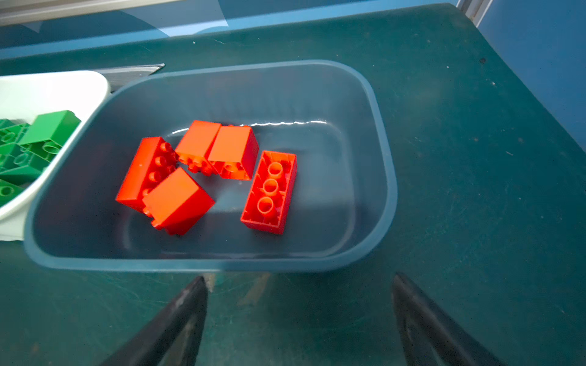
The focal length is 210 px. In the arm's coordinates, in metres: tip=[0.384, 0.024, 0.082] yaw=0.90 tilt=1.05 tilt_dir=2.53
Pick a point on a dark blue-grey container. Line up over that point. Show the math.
Dark blue-grey container: pixel (308, 107)
Spot straight below the gripper: (301, 295)
Gap right in the image ≈ 0.012 m
Gap up in the image ≈ 0.160 m
Image right, in the arm's axes = (cos(yaw), sin(yaw)) = (cos(0.90), sin(0.90)) = (0.622, 0.783)
Image up, in the arm's axes = (-sin(yaw), cos(yaw)) = (-0.783, 0.622)
Move = gap right · image right + gap up · image up = 0.012 · (0.622, 0.783) + 0.160 · (-0.783, 0.622) = (-0.118, 0.109) m
New position = tip + move = (0.384, 0.024) + (-0.118, 0.109) = (0.266, 0.133) m
Length of the move = √((-0.118)² + 0.109²) = 0.161 m
Lined up before the move (within 0.02 m)? 0.161 ≥ 0.02, so no
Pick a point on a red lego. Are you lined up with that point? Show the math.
Red lego: pixel (271, 189)
Spot straight below the gripper: (301, 295)
Gap right in the image ≈ -0.023 m
Gap up in the image ≈ 0.075 m
Image right, in the arm's axes = (cos(yaw), sin(yaw)) = (cos(0.90), sin(0.90)) = (0.622, 0.783)
Image up, in the arm's axes = (-sin(yaw), cos(yaw)) = (-0.783, 0.622)
Move = gap right · image right + gap up · image up = -0.023 · (0.622, 0.783) + 0.075 · (-0.783, 0.622) = (-0.073, 0.029) m
New position = tip + move = (0.384, 0.024) + (-0.073, 0.029) = (0.311, 0.053) m
Length of the move = √((-0.073)² + 0.029²) = 0.079 m
Lined up (within 0.02 m)? 0.079 ≥ 0.02, so no
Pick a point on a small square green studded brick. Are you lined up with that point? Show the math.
Small square green studded brick: pixel (56, 122)
Spot straight below the gripper: (301, 295)
Gap right in the image ≈ -0.239 m
Gap up in the image ≈ 0.139 m
Image right, in the arm's axes = (cos(yaw), sin(yaw)) = (cos(0.90), sin(0.90)) = (0.622, 0.783)
Image up, in the arm's axes = (-sin(yaw), cos(yaw)) = (-0.783, 0.622)
Move = gap right · image right + gap up · image up = -0.239 · (0.622, 0.783) + 0.139 · (-0.783, 0.622) = (-0.257, -0.101) m
New position = tip + move = (0.384, 0.024) + (-0.257, -0.101) = (0.127, -0.077) m
Length of the move = √((-0.257)² + (-0.101)²) = 0.276 m
Lined up (within 0.02 m)? 0.276 ≥ 0.02, so no
